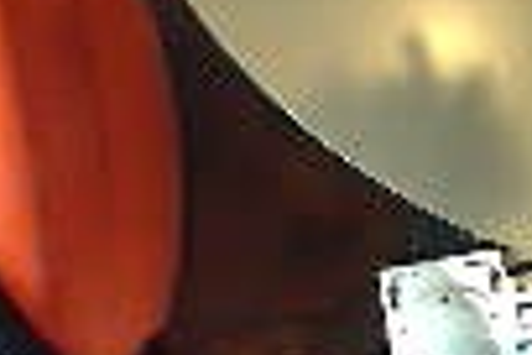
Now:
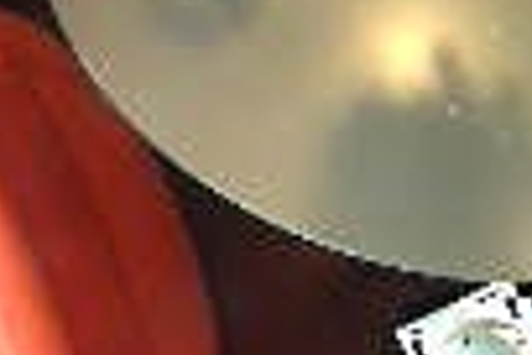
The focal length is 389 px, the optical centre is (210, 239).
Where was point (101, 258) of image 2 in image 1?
[90, 142]
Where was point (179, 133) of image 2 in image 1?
[226, 10]
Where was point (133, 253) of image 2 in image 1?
[122, 147]
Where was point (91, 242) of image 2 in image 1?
[84, 124]
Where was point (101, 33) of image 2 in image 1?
out of view
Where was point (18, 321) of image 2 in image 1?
out of view
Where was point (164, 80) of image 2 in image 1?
out of view
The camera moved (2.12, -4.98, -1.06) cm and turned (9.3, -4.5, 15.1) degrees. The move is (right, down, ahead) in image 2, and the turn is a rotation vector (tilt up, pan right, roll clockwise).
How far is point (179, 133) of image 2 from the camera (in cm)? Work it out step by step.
Match in image 1: (226, 10)
Lens distortion: too large to triangulate
Depth by eye ≈ 34.9 cm
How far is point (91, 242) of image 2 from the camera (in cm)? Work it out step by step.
Match in image 1: (84, 124)
Lens distortion: too large to triangulate
Depth by eye ≈ 81.7 cm
